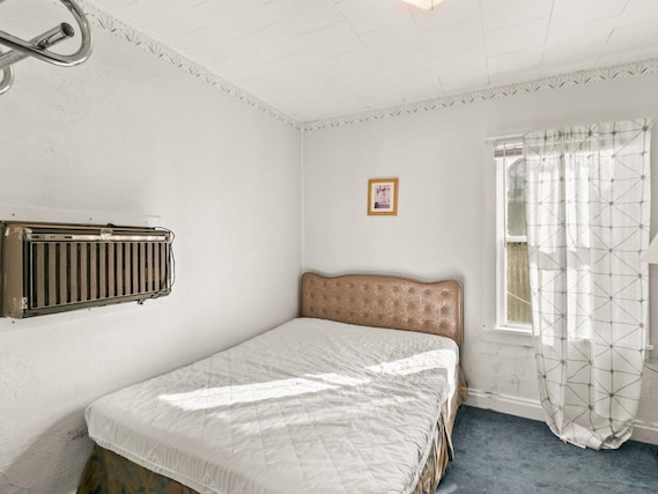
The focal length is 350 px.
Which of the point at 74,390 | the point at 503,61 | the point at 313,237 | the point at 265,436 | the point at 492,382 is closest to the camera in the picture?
the point at 265,436

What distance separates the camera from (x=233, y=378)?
77.3 inches

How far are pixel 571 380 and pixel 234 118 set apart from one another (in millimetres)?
3064

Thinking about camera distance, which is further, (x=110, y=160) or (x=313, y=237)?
(x=313, y=237)

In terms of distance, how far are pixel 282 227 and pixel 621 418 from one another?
2798 millimetres

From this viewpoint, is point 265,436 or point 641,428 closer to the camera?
point 265,436

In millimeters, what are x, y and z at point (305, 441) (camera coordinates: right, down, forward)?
(-93, 759, 1382)

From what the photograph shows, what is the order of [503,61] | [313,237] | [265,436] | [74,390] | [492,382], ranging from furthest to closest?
[313,237] > [492,382] > [503,61] > [74,390] > [265,436]

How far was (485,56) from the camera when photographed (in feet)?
7.57

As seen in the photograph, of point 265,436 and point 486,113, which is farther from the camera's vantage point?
point 486,113

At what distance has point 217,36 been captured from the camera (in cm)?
201

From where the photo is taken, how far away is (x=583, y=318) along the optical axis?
8.09 feet

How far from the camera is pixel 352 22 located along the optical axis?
6.29ft

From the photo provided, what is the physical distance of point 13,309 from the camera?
4.39 feet

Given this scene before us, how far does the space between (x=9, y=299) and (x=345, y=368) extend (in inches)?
65.2

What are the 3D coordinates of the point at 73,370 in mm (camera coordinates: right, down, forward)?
(-1222, 590, 1647)

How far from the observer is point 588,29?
2.03 meters

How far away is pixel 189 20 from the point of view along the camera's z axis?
1863 millimetres

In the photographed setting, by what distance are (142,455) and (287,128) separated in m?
2.75

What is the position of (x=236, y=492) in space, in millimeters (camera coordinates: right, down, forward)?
(-322, 849, 1216)

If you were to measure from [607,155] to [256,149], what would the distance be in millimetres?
2480

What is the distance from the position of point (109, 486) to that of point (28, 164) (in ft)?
4.88

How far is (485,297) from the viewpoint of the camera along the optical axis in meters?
2.81
